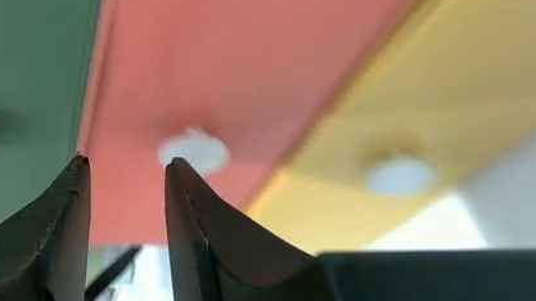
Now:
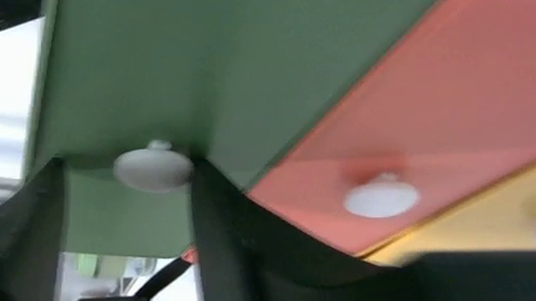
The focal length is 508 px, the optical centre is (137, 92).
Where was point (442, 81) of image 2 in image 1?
[172, 22]
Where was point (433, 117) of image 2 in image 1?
[191, 63]
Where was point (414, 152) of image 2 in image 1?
[199, 102]
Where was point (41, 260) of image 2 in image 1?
on the gripper
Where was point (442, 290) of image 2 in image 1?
on the gripper
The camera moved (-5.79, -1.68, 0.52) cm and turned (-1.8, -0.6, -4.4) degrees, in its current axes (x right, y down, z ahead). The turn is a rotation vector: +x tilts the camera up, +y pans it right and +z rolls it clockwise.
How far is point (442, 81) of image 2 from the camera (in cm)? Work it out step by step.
Match in image 1: (172, 22)
Lens distortion: small
With the camera's turn undone = (172, 22) rotated by (1.8, 0.6, 4.4) degrees = (183, 9)
Shift in x = 183 - 442 = -259 px
Pixels from centre = 183 - 137 = 46 px
Depth = (focal length * move right - pixels from centre * move ahead) / shift = (508 * (-5.79) - 46 * 0.52) / (-259) = (-2941.32 - 23.92) / (-259) = -2965.24 / (-259) = 11.4 cm
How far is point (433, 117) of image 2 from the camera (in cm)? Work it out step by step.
Match in image 1: (191, 63)
Lens distortion: small
With the camera's turn undone = (191, 63) rotated by (1.8, 0.6, 4.4) degrees = (199, 51)
Shift in x = 199 - 433 = -234 px
Pixels from centre = 199 - 137 = 62 px
Depth = (focal length * move right - pixels from centre * move ahead) / shift = (508 * (-5.79) - 62 * 0.52) / (-234) = (-2941.32 - 32.24) / (-234) = -2973.56 / (-234) = 12.7 cm
